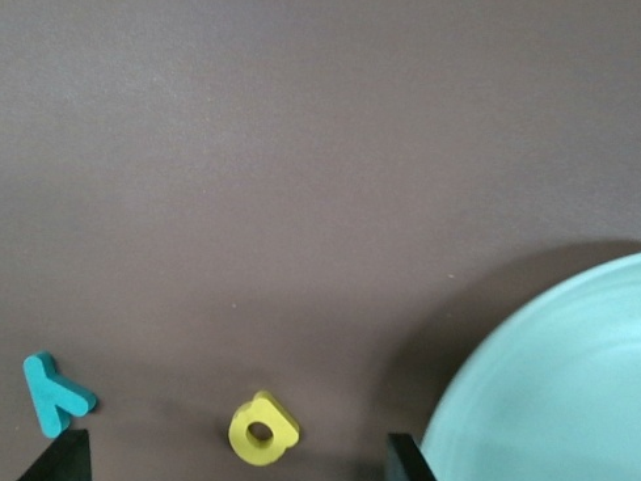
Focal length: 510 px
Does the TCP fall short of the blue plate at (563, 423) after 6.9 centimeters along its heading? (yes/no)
no

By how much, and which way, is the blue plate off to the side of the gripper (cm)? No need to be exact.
right 12 centimeters

